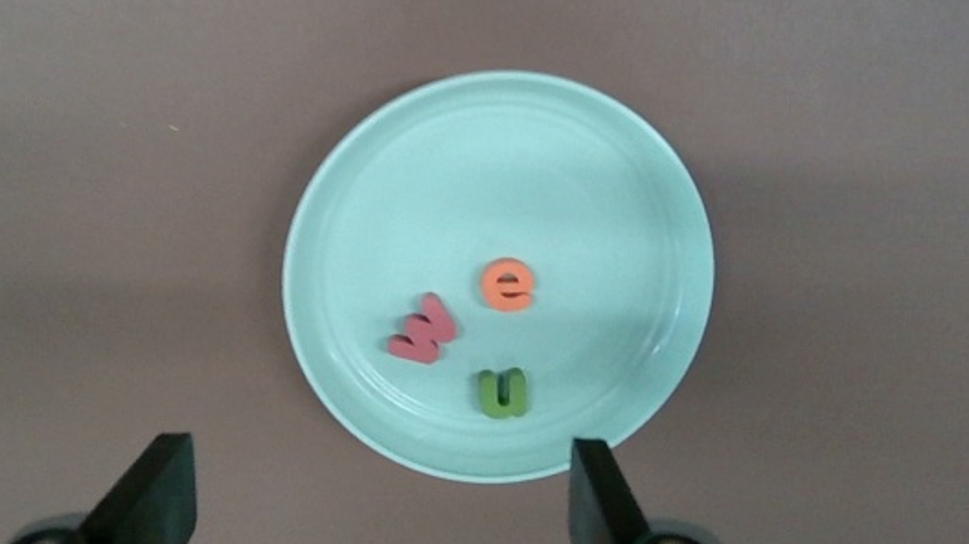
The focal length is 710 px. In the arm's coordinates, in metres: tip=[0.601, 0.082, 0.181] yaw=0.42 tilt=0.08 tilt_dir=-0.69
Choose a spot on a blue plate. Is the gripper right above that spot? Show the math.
Blue plate: at (480, 170)
Where the gripper would land: (395, 256)
Gap right in the picture ≈ 0.041 m
Gap up in the picture ≈ 0.042 m
Picture right, in the arm's axes = (cos(yaw), sin(yaw)) = (cos(0.42), sin(0.42)) = (0.913, 0.408)
Picture up, in the arm's axes = (-sin(yaw), cos(yaw)) = (-0.408, 0.913)
Move = gap right × picture right + gap up × picture up = 0.041 × (0.913, 0.408) + 0.042 × (-0.408, 0.913) = (0.020, 0.055) m
Target = tip + move = (0.601, 0.082) + (0.020, 0.055) = (0.621, 0.137) m
Distance to move = √(0.020² + 0.055²) = 0.059 m
Lined up (within 0.02 m)? 0.059 ≥ 0.02, so no
